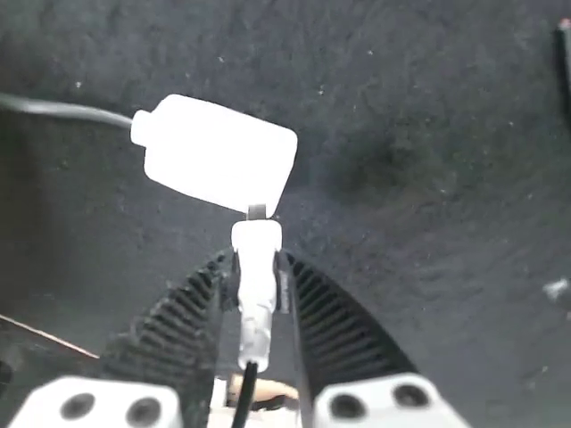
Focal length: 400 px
Operator: Report the depth value at the white plug located at column 227, row 158. Reply in plain English.
Robot: 5 in or so.
Operator: If you measured the white plug located at column 227, row 158 with a tape, what would you get along its longest side? Reply in plain English.
Robot: I'd put the white plug located at column 227, row 158 at 2 in.
Operator: Compared to 3 in, is the white plug located at column 227, row 158 wider? Answer yes or no.
Robot: No
